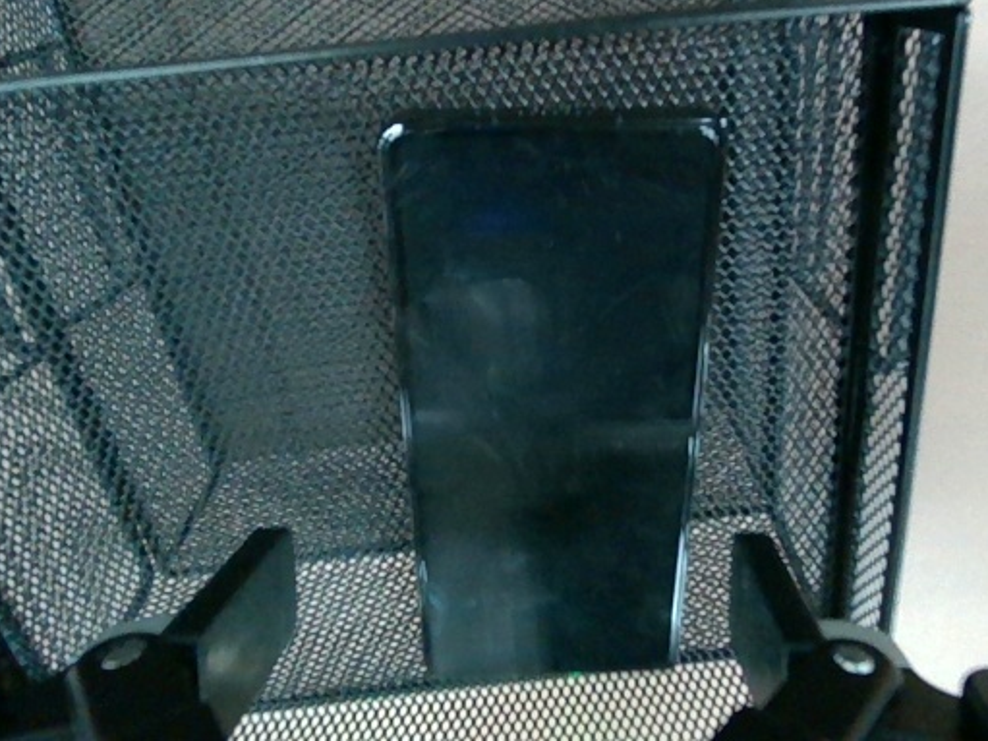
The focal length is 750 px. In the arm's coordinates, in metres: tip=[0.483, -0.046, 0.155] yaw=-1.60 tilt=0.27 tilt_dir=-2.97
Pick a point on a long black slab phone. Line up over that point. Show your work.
Long black slab phone: at (546, 374)
Spot straight below the gripper: (519, 490)
Gap right in the image: about 0.007 m
Gap up in the image: about 0.033 m
Image right, in the arm's axes = (cos(yaw), sin(yaw)) = (cos(-1.60), sin(-1.60)) = (-0.029, -1.000)
Image up, in the arm's axes = (-sin(yaw), cos(yaw)) = (1.000, -0.029)
Move = gap right * image right + gap up * image up = 0.007 * (-0.029, -1.000) + 0.033 * (1.000, -0.029) = (0.033, -0.008) m
Target = tip + move = (0.483, -0.046) + (0.033, -0.008) = (0.516, -0.054) m
Distance to move = sqrt(0.033^2 + (-0.008)^2) = 0.034 m
Lined up already (within 0.02 m)? 0.034 >= 0.02, so no
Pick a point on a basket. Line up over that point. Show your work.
Basket: at (526, 37)
Spot straight below the gripper: (519, 490)
Gap right in the image: about 0.005 m
Gap up in the image: about 0.107 m
Image right, in the arm's axes = (cos(yaw), sin(yaw)) = (cos(-1.60), sin(-1.60)) = (-0.029, -1.000)
Image up, in the arm's axes = (-sin(yaw), cos(yaw)) = (1.000, -0.029)
Move = gap right * image right + gap up * image up = 0.005 * (-0.029, -1.000) + 0.107 * (1.000, -0.029) = (0.107, -0.008) m
Target = tip + move = (0.483, -0.046) + (0.107, -0.008) = (0.590, -0.054) m
Distance to move = sqrt(0.107^2 + (-0.008)^2) = 0.107 m
Lined up already (within 0.02 m)? 0.107 >= 0.02, so no
